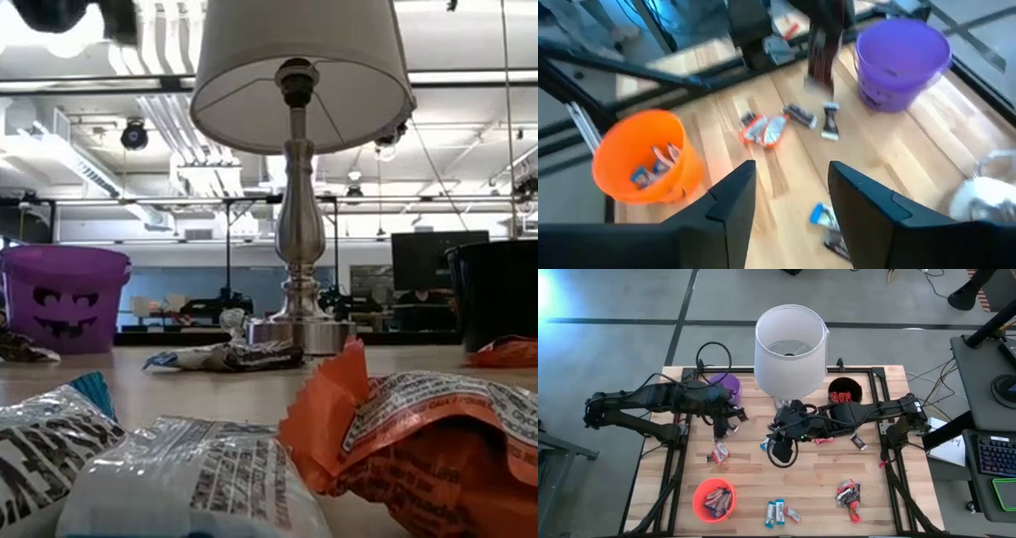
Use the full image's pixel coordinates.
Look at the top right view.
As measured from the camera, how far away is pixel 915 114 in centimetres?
46.3

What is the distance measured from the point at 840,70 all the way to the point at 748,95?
21.5cm

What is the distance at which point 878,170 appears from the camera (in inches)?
16.43

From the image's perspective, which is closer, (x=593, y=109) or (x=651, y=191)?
(x=651, y=191)

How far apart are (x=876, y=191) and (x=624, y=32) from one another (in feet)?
8.172

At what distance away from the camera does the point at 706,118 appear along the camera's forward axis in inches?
20.83

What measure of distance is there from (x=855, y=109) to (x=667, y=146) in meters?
0.372

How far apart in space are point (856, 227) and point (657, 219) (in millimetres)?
436

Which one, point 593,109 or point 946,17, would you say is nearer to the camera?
point 593,109

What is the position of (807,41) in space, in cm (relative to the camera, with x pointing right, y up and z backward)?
(7.8, 22.3, -59.7)

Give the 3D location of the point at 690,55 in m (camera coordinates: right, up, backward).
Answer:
(-0.228, 0.206, -0.645)

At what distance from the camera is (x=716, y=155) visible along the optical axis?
18.84 inches

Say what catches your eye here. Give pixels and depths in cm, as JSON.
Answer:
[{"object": "blue-wrapped candy", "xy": [822, 215], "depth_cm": 38.0}]

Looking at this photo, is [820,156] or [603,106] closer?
[820,156]

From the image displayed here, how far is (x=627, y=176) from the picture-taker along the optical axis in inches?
16.55

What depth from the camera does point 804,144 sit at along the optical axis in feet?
1.519

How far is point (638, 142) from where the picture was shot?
432 mm

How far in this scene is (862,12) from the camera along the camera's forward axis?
609 millimetres
